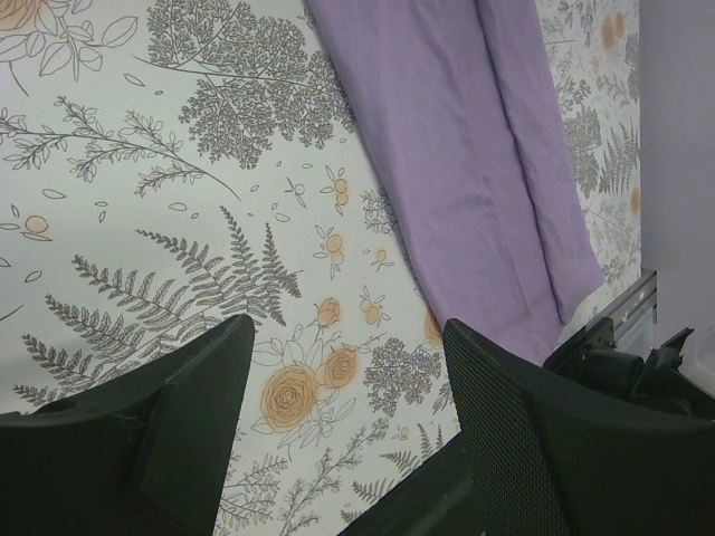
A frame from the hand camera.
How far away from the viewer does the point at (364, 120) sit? about 28.1 centimetres
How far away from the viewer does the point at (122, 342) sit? about 20.2 centimetres
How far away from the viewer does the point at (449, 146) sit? about 34.4 centimetres
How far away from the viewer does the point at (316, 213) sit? about 26.8 centimetres
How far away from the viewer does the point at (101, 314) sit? about 19.6 centimetres
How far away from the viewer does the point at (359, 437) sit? about 30.6 centimetres
